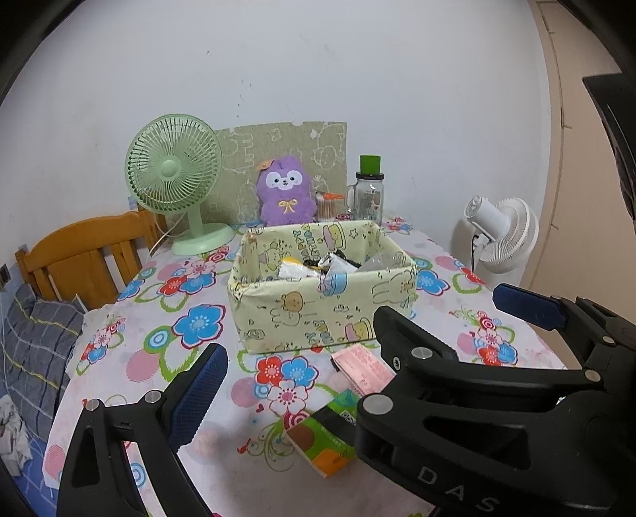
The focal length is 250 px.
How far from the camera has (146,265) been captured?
0.48 meters

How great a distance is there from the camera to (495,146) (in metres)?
0.68

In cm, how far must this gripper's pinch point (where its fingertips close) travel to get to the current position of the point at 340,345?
16.0

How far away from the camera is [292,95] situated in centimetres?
52.6

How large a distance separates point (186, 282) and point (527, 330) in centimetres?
59.1

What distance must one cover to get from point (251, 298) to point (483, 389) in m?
0.20

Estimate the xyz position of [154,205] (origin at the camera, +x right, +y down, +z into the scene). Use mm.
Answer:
(-349, -151, 411)

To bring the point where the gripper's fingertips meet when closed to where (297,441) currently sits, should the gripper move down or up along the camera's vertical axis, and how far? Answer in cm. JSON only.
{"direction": "down", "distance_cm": 9.4}

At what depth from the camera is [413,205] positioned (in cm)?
75.8

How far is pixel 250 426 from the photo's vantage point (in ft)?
0.63

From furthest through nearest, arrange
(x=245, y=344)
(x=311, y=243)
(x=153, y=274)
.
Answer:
(x=153, y=274) → (x=311, y=243) → (x=245, y=344)

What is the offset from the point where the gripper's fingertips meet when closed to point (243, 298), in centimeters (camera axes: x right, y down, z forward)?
(-7.1, -1.6, 8.6)

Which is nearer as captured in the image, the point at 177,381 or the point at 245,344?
the point at 177,381

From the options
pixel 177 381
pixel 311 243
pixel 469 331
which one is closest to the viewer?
pixel 177 381

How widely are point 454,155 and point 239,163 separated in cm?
70.6

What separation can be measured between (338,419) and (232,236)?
515 mm

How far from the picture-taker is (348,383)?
0.24m

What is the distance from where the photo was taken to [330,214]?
2.128 ft

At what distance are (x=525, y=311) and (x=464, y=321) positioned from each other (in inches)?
8.31

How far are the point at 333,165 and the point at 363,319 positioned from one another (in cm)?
53.8

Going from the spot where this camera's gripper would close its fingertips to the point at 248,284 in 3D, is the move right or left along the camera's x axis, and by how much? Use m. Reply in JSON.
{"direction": "left", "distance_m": 0.065}

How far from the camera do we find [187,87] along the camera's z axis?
442mm

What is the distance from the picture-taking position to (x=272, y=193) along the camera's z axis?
1.836 feet

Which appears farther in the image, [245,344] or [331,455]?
[245,344]

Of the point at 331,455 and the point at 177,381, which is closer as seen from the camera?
the point at 177,381

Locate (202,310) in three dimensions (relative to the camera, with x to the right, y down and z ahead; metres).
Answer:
(-0.181, 0.049, 0.342)

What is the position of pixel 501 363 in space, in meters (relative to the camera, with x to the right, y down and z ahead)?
(0.226, 0.107, 0.231)
